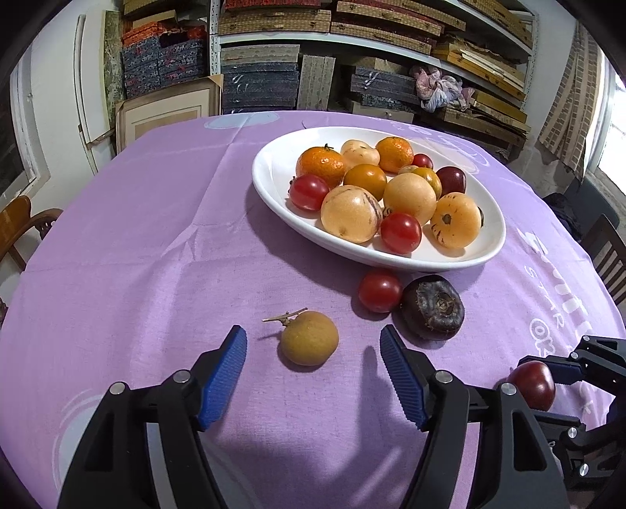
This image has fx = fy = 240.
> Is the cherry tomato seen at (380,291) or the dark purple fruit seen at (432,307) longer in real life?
the dark purple fruit
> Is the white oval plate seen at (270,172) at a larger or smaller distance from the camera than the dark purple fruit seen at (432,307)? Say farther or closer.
farther
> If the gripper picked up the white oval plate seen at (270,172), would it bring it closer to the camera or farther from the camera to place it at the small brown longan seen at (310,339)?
closer
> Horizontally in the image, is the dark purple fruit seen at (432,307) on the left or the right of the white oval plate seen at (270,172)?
right
